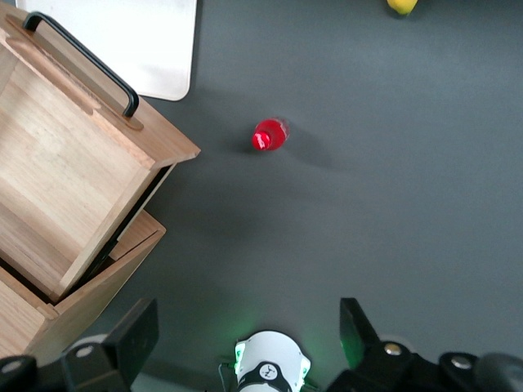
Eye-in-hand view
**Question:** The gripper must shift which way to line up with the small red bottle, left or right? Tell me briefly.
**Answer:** Right for the small red bottle.

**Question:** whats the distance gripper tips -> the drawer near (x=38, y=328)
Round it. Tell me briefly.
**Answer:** Roughly 0.42 meters.

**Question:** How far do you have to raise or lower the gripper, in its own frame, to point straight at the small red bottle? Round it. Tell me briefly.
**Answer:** Estimate: 0.11 meters up.

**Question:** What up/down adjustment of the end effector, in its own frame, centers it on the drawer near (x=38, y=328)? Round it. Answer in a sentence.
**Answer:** Go 0.16 meters down.

